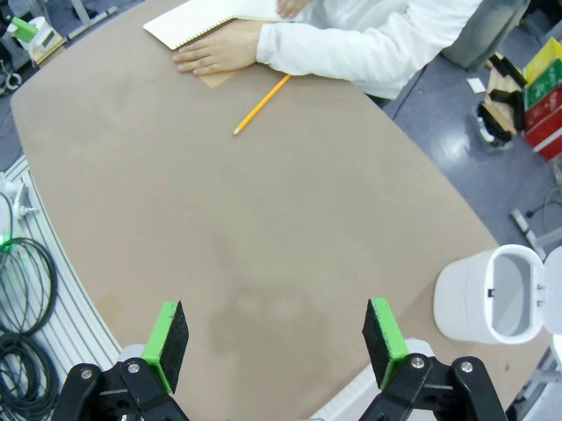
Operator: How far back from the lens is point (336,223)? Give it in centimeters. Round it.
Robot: About 49 centimeters from the camera.
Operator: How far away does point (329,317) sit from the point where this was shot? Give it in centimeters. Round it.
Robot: Estimated at 45 centimeters.
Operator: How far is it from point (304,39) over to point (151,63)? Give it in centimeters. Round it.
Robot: approx 31 centimeters
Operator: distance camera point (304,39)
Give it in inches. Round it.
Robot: Roughly 20 inches from the viewpoint.
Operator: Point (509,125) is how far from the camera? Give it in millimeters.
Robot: Depth: 1524 millimeters.
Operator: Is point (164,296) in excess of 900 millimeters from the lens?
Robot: no
